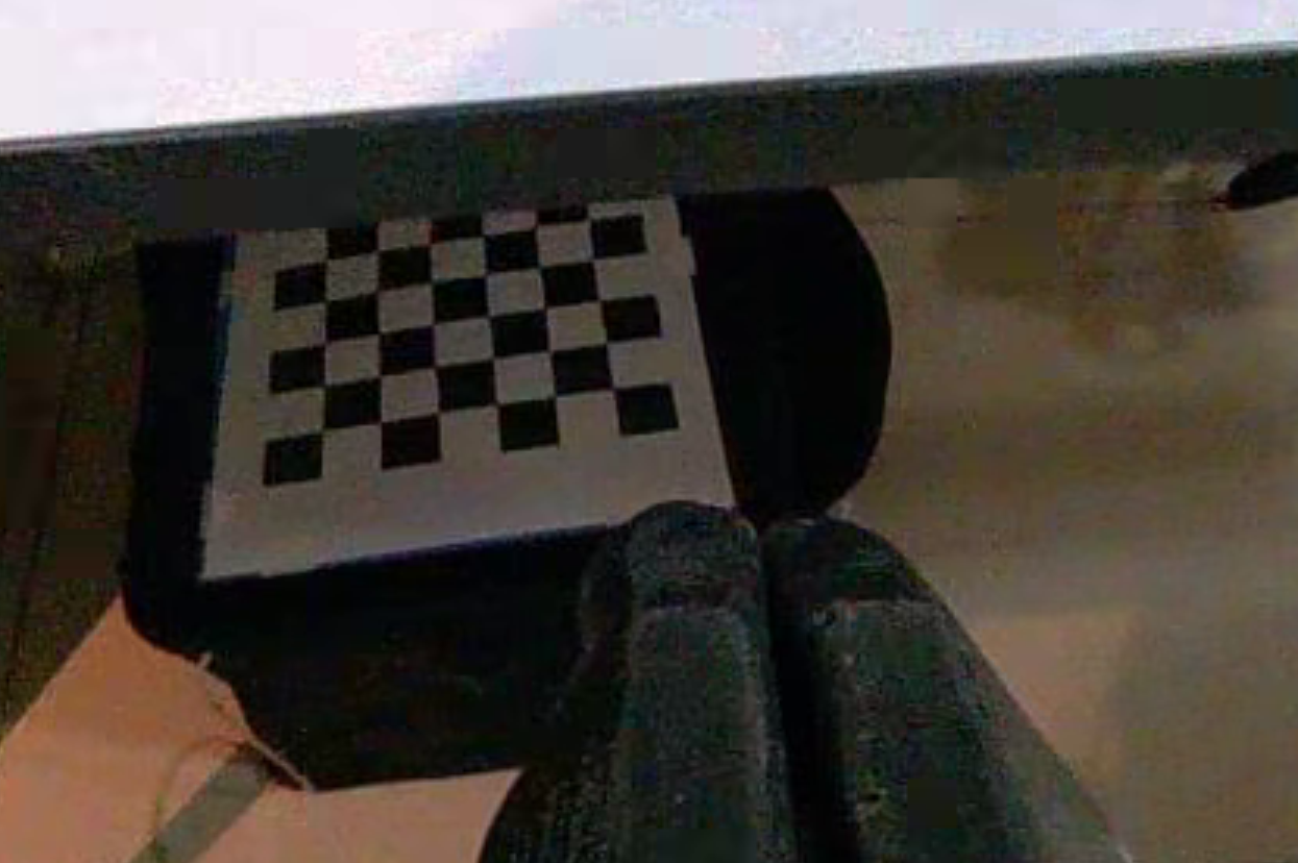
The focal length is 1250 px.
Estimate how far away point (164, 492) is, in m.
0.652
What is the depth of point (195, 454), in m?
0.665
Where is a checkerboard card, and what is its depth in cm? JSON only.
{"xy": [451, 383], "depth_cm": 67.4}
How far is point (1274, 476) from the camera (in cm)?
88.4
